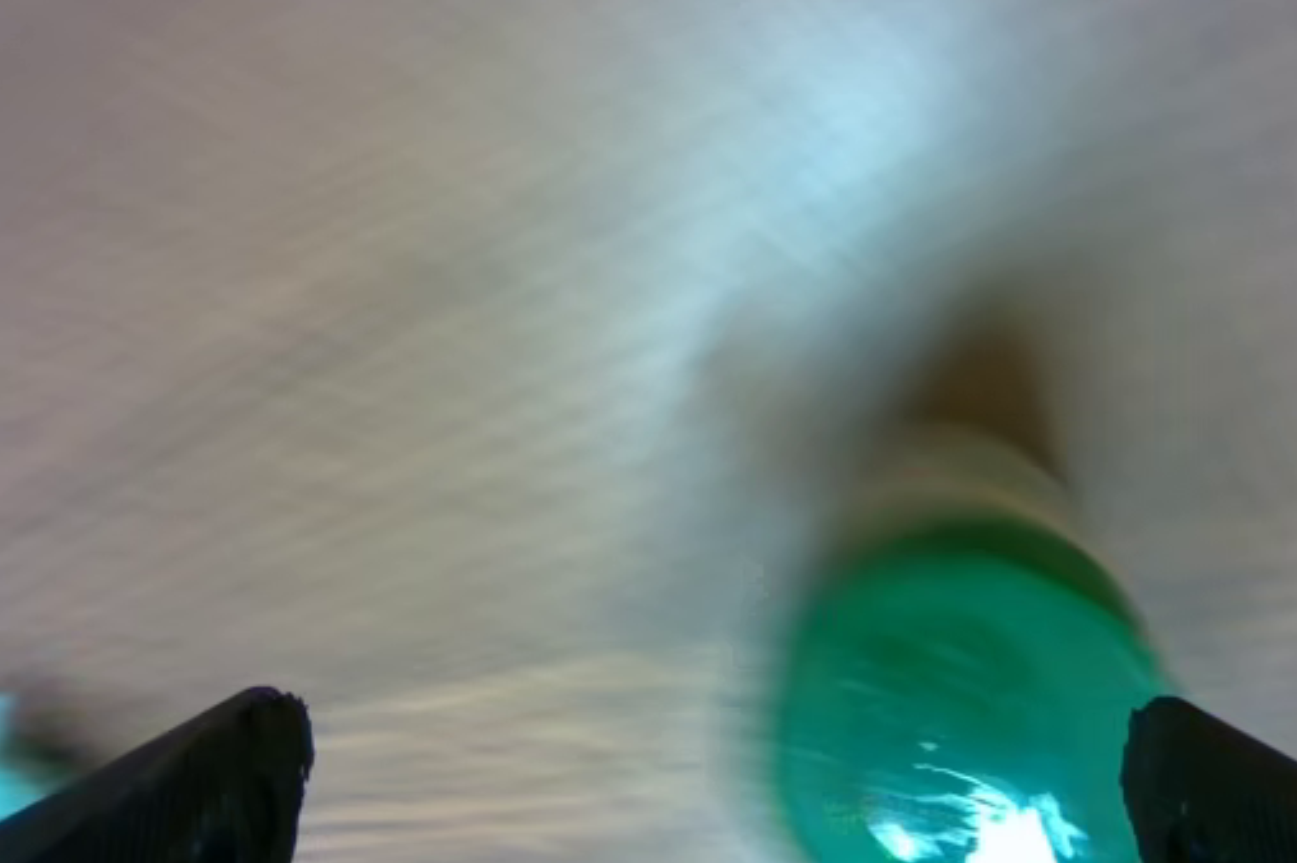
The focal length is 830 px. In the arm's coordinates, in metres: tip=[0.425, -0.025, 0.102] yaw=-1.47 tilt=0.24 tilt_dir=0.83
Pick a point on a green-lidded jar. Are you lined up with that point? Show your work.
Green-lidded jar: at (971, 670)
Going straight down, the gripper lands at: (809, 472)
Gap right in the picture ≈ 0.029 m
Gap up in the picture ≈ -0.002 m
Picture right, in the arm's axes = (cos(yaw), sin(yaw)) = (cos(-1.47), sin(-1.47)) = (0.101, -0.995)
Picture up, in the arm's axes = (-sin(yaw), cos(yaw)) = (0.995, 0.101)
Move = gap right × picture right + gap up × picture up = 0.029 × (0.101, -0.995) + (-0.002) × (0.995, 0.101) = (0.001, -0.029) m
Goal = tip + move = (0.425, -0.025) + (0.001, -0.029) = (0.426, -0.054) m
Distance to move = √(0.001² + (-0.029)²) = 0.029 m
Lined up (within 0.02 m)? 0.029 ≥ 0.02, so no
